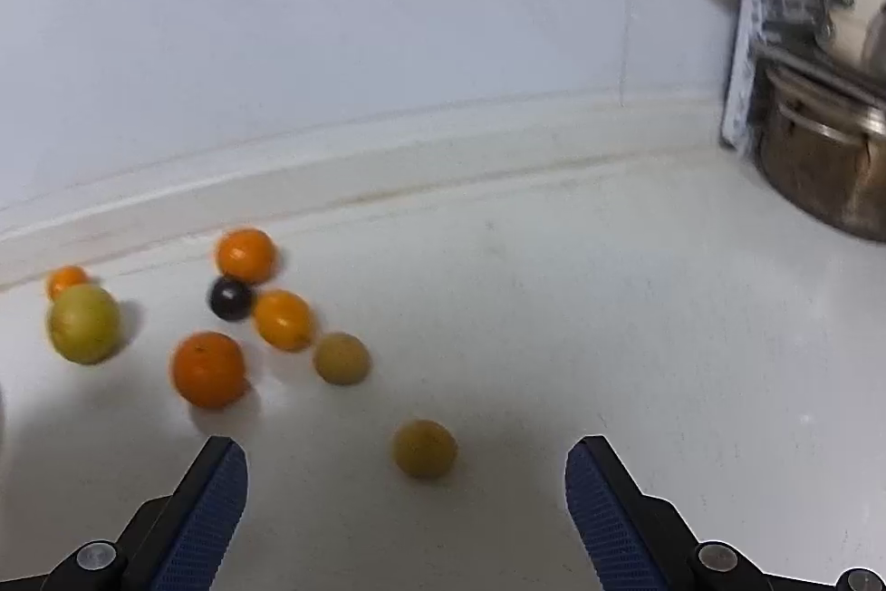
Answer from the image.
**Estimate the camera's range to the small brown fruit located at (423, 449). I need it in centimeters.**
About 23.3 cm.

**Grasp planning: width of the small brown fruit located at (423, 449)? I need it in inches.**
It measures about 1.2 in.

